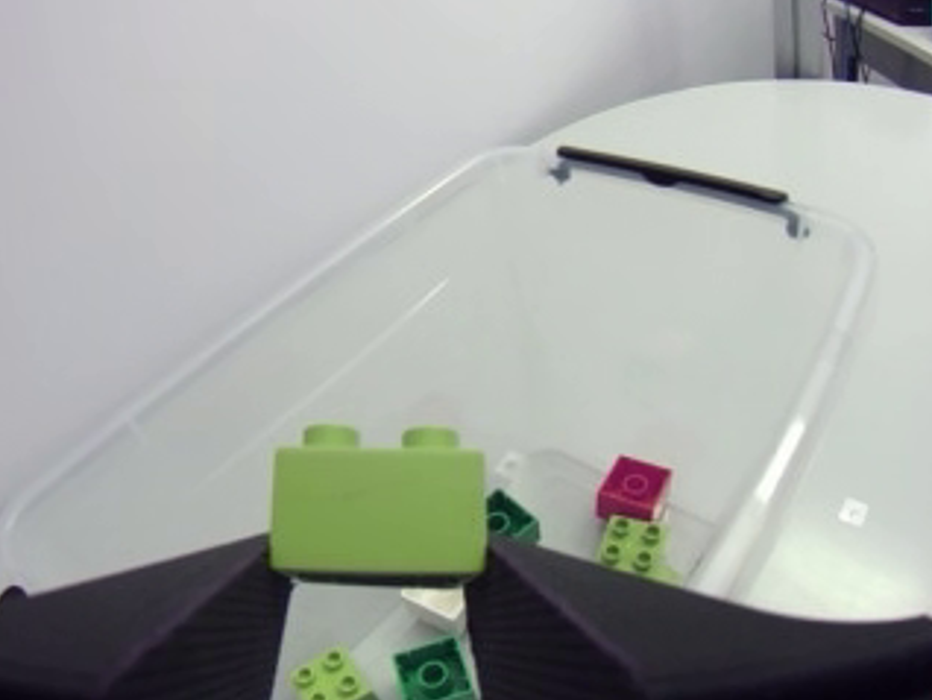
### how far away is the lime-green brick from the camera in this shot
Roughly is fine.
4 inches

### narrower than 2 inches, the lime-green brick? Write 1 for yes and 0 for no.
1

